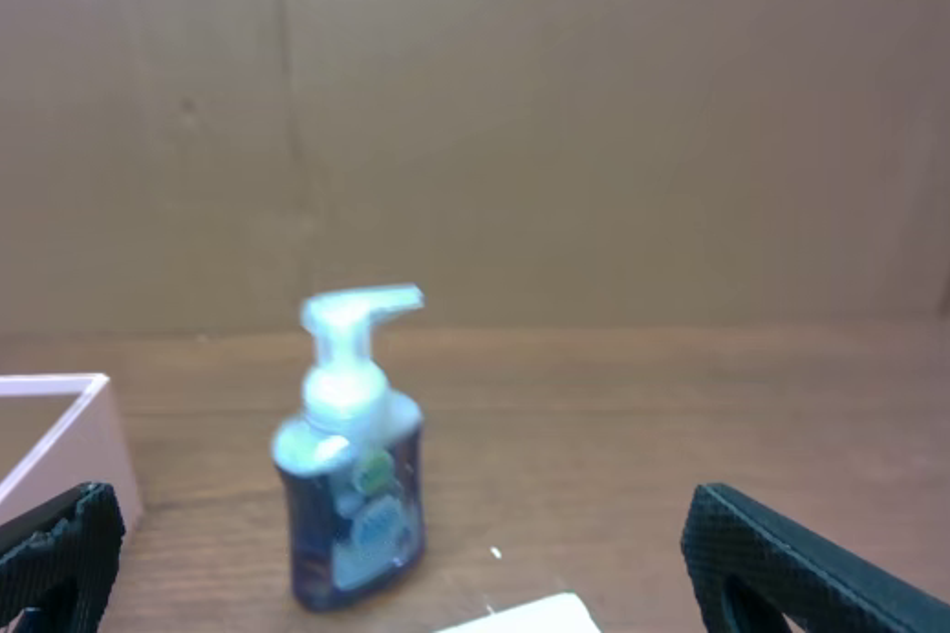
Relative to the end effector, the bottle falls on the left.
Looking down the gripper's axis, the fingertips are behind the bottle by 155mm.
